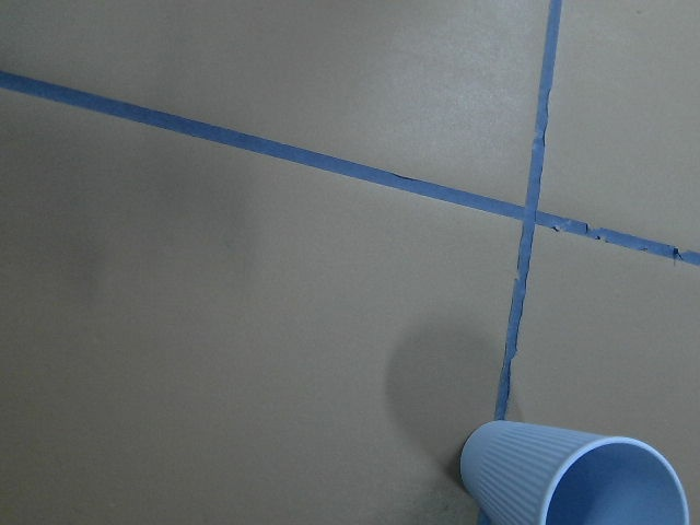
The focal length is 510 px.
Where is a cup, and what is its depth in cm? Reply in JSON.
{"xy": [531, 475], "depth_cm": 25.3}
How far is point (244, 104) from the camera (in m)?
0.32
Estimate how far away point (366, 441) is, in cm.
32.3
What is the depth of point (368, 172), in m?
0.34
